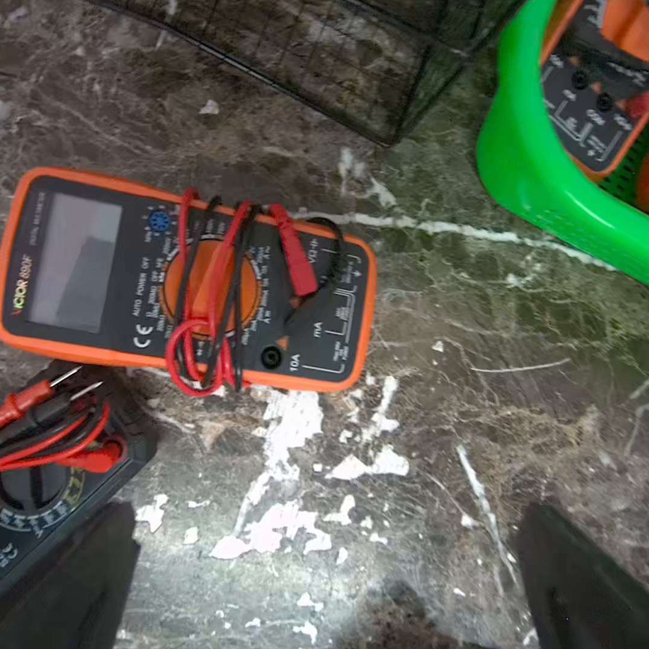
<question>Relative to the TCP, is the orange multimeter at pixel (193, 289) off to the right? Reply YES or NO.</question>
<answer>NO</answer>
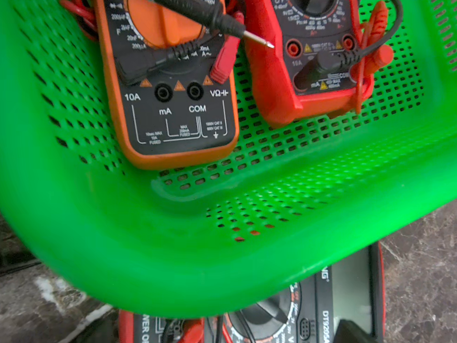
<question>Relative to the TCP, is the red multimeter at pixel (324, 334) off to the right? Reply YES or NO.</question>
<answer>YES</answer>
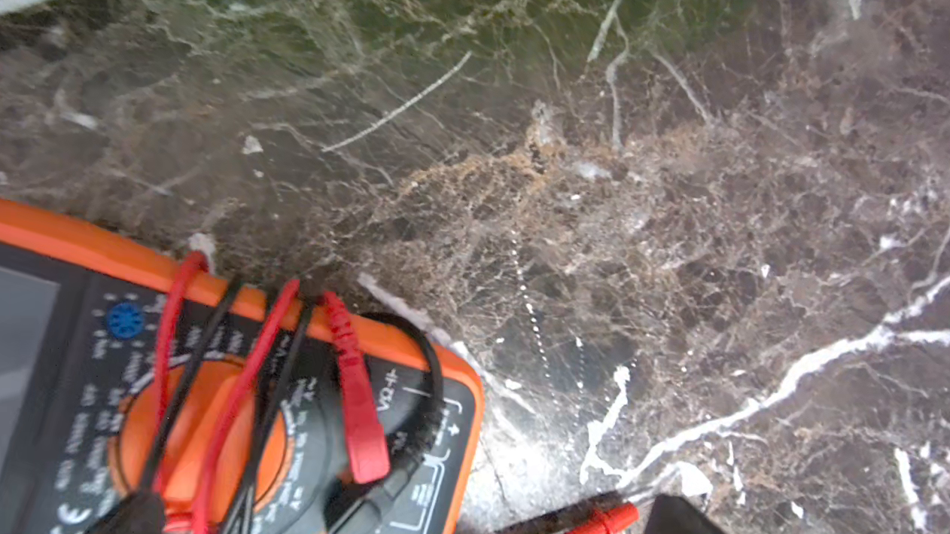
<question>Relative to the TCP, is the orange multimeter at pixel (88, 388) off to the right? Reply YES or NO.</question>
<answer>NO</answer>
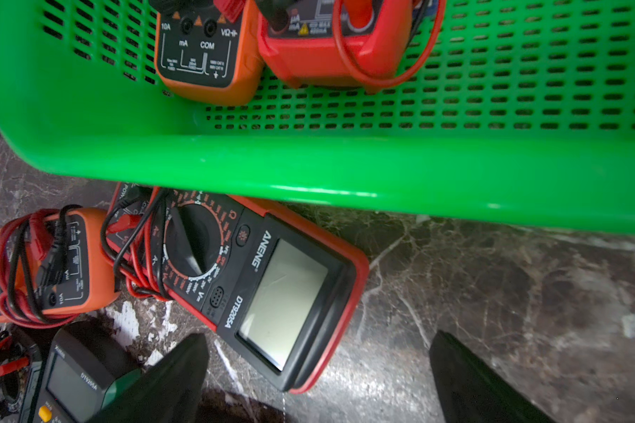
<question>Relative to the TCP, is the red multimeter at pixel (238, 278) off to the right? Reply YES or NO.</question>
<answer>NO</answer>
